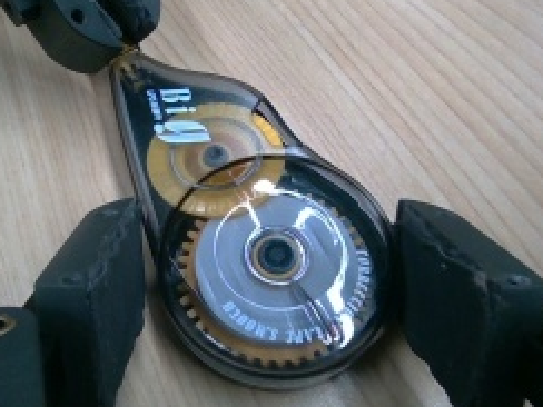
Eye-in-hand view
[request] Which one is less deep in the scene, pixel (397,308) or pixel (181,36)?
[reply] pixel (397,308)
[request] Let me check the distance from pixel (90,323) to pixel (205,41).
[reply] 110 millimeters
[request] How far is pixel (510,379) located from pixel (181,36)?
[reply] 126 millimeters
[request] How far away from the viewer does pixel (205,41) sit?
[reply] 149 millimeters
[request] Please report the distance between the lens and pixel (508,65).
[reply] 153 millimeters
